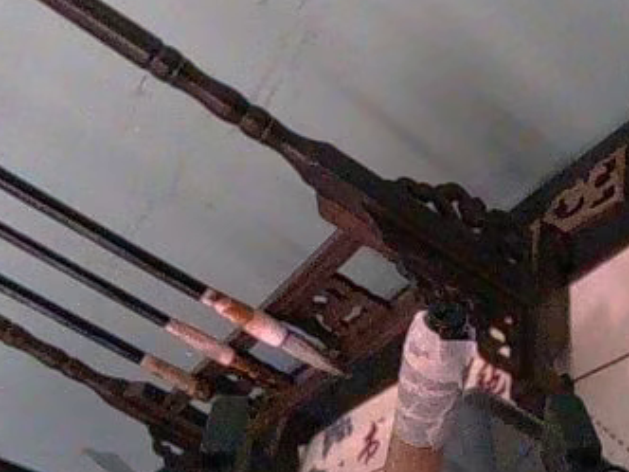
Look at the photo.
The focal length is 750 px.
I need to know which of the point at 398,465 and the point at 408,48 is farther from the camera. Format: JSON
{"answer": "point at 408,48"}

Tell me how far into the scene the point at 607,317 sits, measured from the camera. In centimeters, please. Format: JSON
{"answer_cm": 30.2}

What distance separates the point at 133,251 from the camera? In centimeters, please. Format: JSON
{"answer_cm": 35.3}

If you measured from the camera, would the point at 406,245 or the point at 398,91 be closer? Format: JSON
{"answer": "point at 406,245"}

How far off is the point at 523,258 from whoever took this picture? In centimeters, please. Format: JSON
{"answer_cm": 33.6}

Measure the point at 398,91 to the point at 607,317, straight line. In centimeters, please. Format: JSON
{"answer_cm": 16.8}

